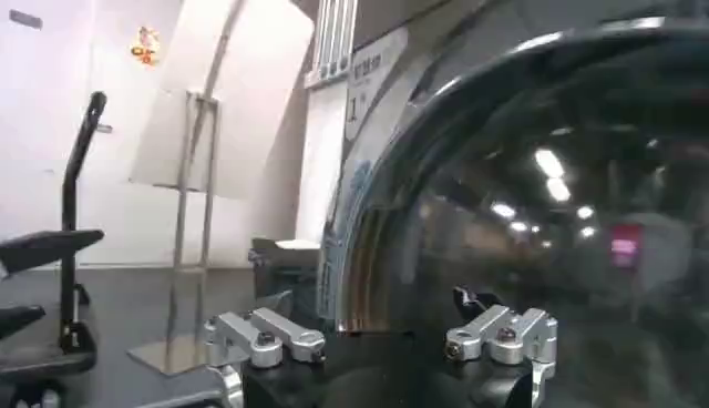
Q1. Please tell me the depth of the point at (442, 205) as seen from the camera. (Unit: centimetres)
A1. 41

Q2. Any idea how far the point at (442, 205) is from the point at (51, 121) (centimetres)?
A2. 347

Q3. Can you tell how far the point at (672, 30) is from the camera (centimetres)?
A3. 22

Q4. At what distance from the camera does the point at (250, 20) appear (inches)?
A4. 62

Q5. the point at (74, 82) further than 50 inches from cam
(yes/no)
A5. yes

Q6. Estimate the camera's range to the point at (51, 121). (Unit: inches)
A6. 109

